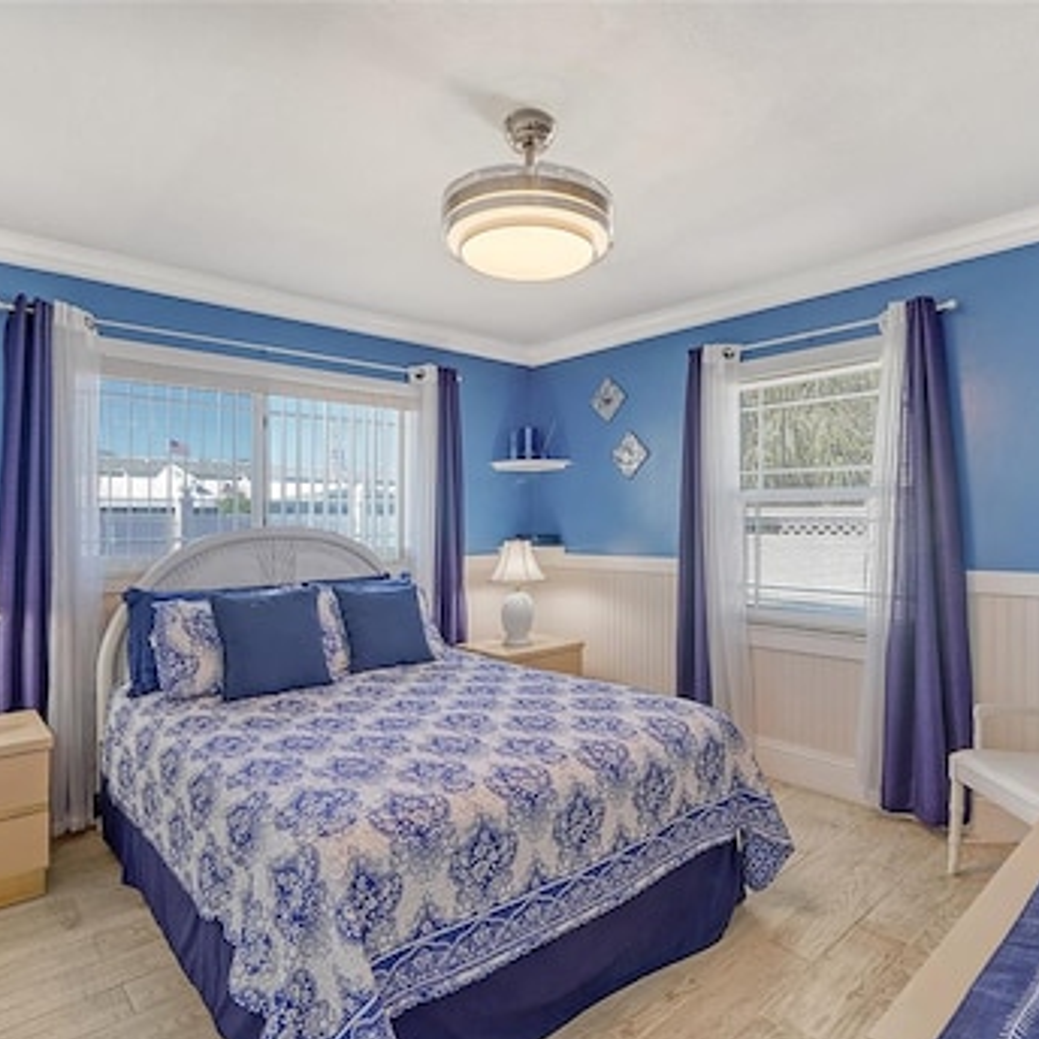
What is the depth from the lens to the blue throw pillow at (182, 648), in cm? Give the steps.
Edges: (184, 599), (184, 699)
Physical size parallel to the image plane ≈ 38.1 cm
Size in pixels = 699 - 599 = 100 px
Focal length ≈ 750 px
Depth = focal length × physical size / size in pixels = 750 × 38.1 / 100 = 285.8 cm
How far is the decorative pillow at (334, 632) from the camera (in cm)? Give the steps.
Edges: (328, 585), (340, 679)
Physical size parallel to the image plane ≈ 40.7 cm
Size in pixels = √((340 - 328)² + (679 - 585)²) = 95 px
Depth = focal length × physical size / size in pixels = 750 × 40.7 / 95 = 321.3 cm
